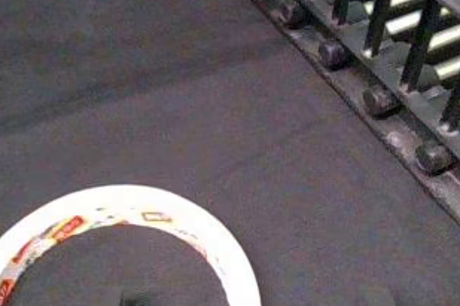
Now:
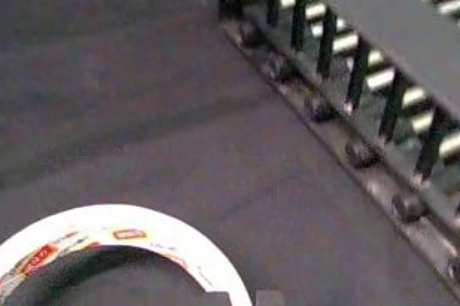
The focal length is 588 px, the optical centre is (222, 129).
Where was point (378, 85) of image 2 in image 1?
[400, 29]
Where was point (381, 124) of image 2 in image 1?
[404, 70]
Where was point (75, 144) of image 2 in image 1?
[70, 93]
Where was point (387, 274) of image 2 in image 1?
[410, 230]
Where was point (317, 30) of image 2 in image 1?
out of view
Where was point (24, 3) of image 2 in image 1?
out of view
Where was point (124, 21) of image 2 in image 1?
out of view
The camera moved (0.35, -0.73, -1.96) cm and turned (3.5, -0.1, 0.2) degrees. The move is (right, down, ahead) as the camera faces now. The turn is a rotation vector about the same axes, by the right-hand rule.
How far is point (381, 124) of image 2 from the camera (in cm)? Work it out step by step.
Match in image 1: (404, 70)
Lens distortion: small
Without the rotation = (404, 70) rotated by (-3.5, 0.1, -0.2) degrees = (404, 105)
Shift in x = 404 − 381 = 23 px
Pixels from centre = 404 − 222 = 182 px
Depth = (focal length × move right − pixels from centre × move ahead) ÷ shift = (588 × 0.35 − 182 × (-1.96)) ÷ 23 = (205.8 − (-356.72)) ÷ 23 = 562.52 ÷ 23 = 24.5 cm
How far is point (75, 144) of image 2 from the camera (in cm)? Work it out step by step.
Match in image 1: (70, 93)
Lens distortion: small
Without the rotation = (70, 93) rotated by (-3.5, 0.1, -0.2) degrees = (71, 129)
Shift in y = 129 − 144 = -15 px
Pixels from centre = 129 − 129 = 0 px
Depth = (focal length × move down − pixels from centre × move ahead) ÷ shift = (588 × (-0.73) − 0 × (-1.96)) ÷ (-15) = (-429.24 − 0) ÷ (-15) = -429.24 ÷ (-15) = 28.6 cm
